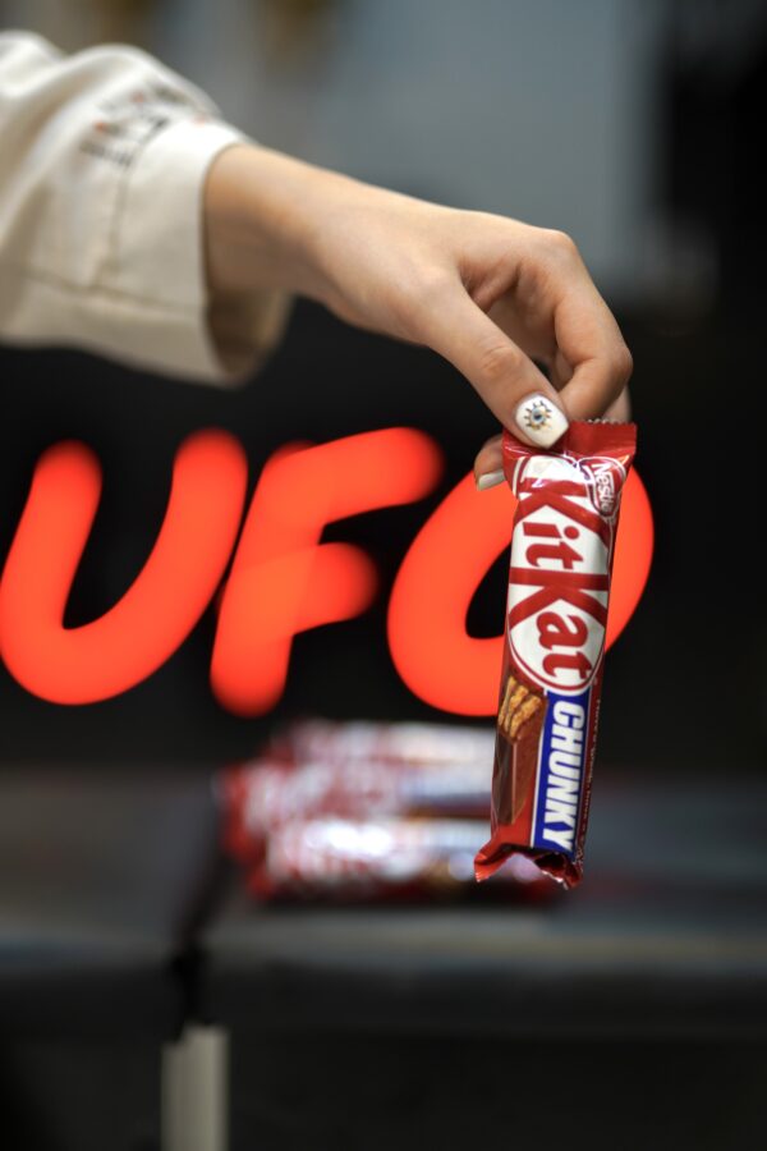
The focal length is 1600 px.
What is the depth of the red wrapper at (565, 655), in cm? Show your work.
Edge pixels: (580, 423), (547, 875)
Actual size: about 14.8 cm
Size in pixels = sqrt((580 - 547)^2 + (875 - 423)^2) = 453 px
Distance = focal length * actual size / size in pixels = 1600 * 14.8 / 453 = 52.3 cm
